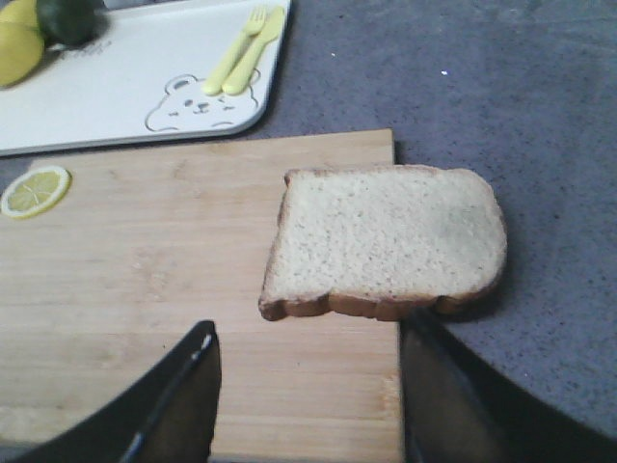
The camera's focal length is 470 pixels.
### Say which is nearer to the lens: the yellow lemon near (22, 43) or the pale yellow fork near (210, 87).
the pale yellow fork

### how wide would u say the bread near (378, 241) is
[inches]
5.3 in

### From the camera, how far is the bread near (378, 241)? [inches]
11.0 in

